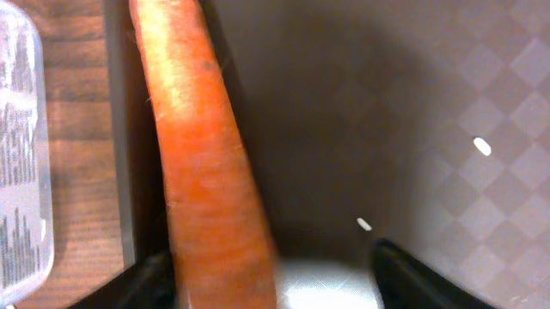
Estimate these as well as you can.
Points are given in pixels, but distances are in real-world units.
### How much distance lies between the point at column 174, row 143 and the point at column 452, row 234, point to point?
about 3.9 inches

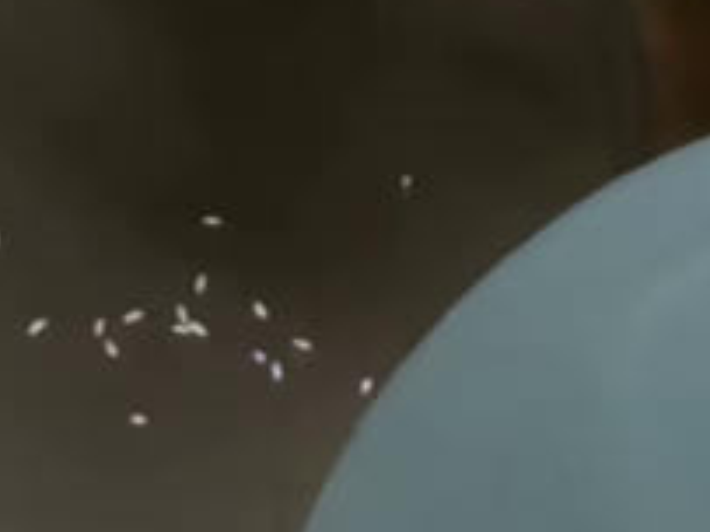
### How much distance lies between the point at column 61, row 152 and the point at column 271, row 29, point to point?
about 3.7 inches

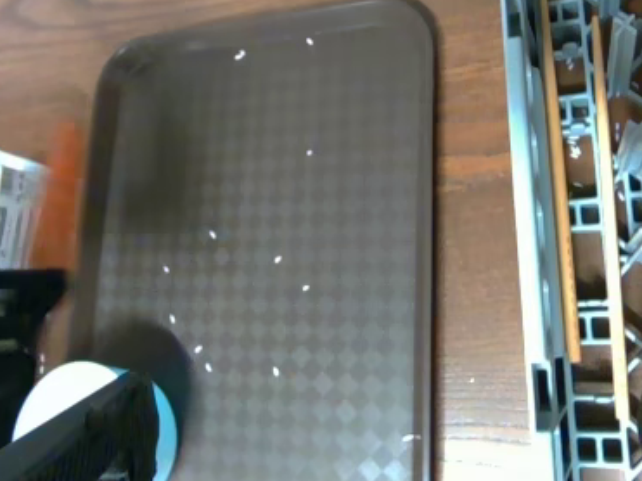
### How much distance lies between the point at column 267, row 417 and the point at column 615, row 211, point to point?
about 10.6 inches

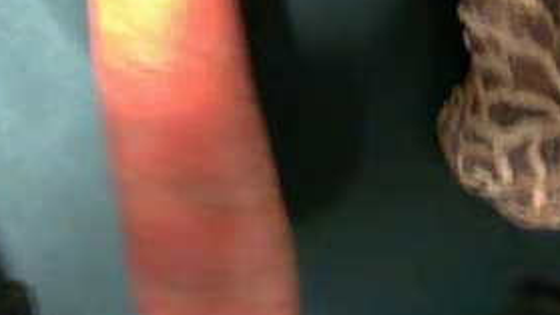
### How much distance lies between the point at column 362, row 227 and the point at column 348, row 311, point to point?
about 0.9 inches

